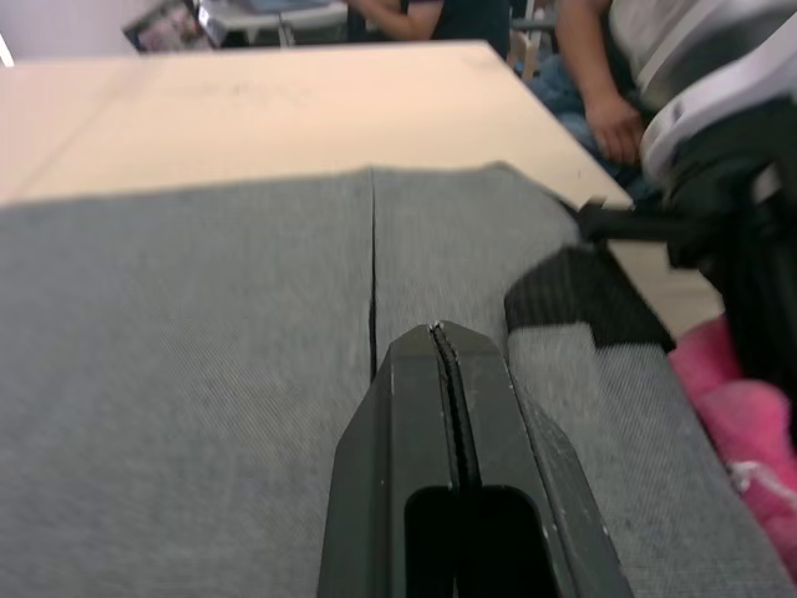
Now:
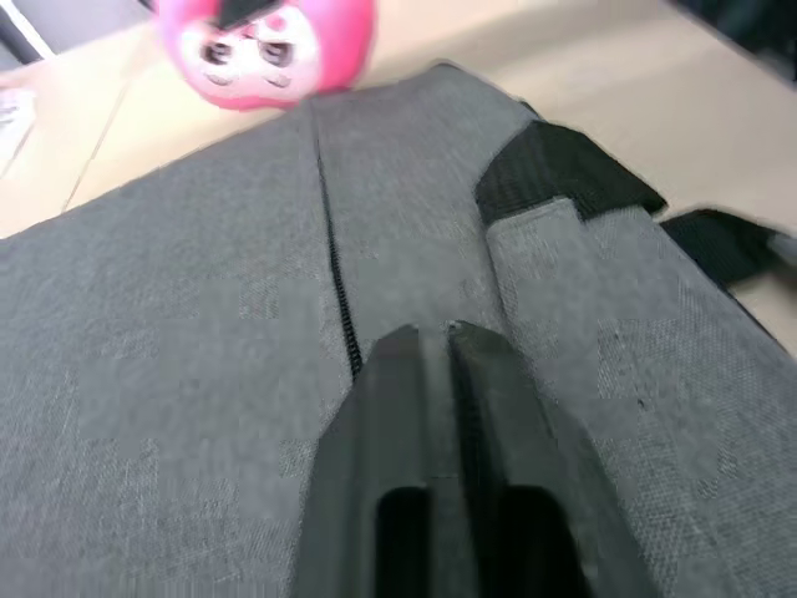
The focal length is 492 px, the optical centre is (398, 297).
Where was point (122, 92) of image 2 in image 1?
[91, 110]
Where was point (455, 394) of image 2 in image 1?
on the gripper
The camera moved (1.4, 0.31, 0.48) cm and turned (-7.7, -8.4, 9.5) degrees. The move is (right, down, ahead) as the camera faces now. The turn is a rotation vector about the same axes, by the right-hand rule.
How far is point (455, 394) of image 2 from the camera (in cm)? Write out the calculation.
In image 1: it moves with the camera, so can't triangulate
Depth by eye ~ 7.3 cm
